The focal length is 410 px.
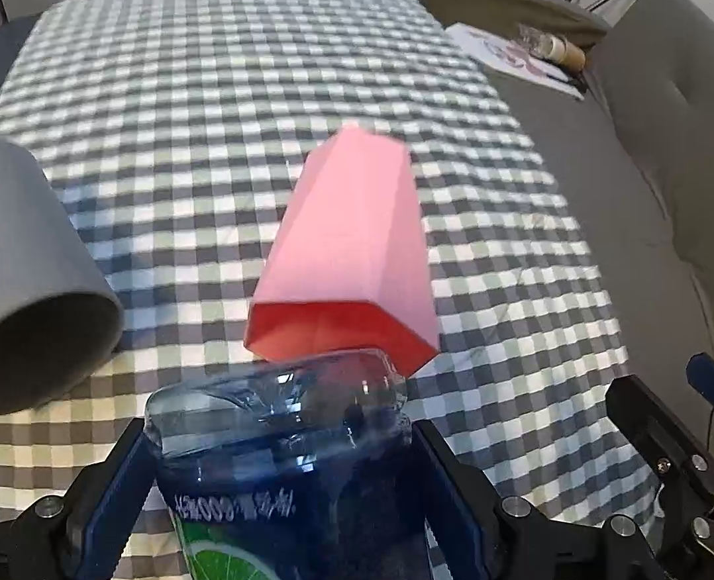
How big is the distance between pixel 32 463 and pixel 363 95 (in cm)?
28.5

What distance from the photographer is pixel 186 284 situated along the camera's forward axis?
0.169 meters

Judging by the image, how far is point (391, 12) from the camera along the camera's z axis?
0.338 metres

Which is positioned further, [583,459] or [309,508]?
[583,459]

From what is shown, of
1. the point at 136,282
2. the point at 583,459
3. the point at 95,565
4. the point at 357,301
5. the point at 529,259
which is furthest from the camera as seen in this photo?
the point at 529,259

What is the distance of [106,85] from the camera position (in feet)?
0.694

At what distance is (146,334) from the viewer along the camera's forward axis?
15.4 centimetres

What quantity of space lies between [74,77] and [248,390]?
0.276 metres

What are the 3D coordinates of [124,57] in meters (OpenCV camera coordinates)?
(-0.159, -0.177, 0.228)

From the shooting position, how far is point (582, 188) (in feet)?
2.119

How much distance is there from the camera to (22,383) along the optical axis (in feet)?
0.394

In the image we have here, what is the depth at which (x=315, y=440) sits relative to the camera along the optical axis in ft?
0.258

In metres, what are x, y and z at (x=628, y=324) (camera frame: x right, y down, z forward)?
(0.435, 0.043, 0.541)

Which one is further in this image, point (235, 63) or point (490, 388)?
point (235, 63)

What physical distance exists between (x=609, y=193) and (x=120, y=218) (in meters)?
0.811

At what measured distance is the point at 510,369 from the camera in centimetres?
19.4

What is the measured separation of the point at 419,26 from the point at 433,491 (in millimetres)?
396

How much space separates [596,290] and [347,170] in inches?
7.44

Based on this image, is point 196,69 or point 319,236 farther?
point 196,69

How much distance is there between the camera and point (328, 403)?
85 mm

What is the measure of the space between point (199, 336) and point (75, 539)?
0.112 meters

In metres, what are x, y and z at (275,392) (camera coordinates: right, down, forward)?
(-0.017, 0.022, 0.085)

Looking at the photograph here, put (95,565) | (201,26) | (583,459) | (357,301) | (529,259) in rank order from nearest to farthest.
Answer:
(95,565)
(357,301)
(583,459)
(529,259)
(201,26)
